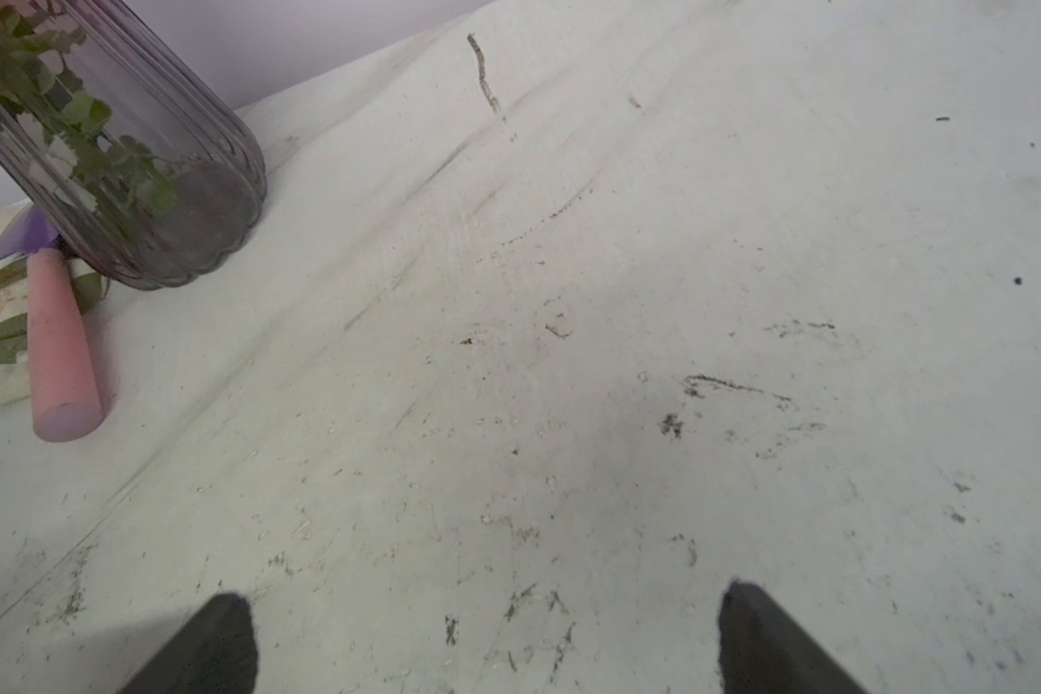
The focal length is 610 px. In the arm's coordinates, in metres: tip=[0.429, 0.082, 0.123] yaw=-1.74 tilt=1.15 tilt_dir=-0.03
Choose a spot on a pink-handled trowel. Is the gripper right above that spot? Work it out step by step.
Pink-handled trowel: pixel (60, 362)
Going straight down, the gripper lands at: (583, 689)
Gap right in the image ≈ -0.219 m
Gap up in the image ≈ 0.124 m
Image right, in the arm's axes = (cos(yaw), sin(yaw)) = (cos(-1.74), sin(-1.74)) = (-0.168, -0.986)
Image up, in the arm's axes = (-sin(yaw), cos(yaw)) = (0.986, -0.168)
Move = gap right * image right + gap up * image up = -0.219 * (-0.168, -0.986) + 0.124 * (0.986, -0.168) = (0.159, 0.195) m
New position = tip + move = (0.429, 0.082) + (0.159, 0.195) = (0.588, 0.277) m
Length of the move = sqrt(0.159^2 + 0.195^2) = 0.252 m
Lined up (within 0.02 m)? 0.252 >= 0.02, so no
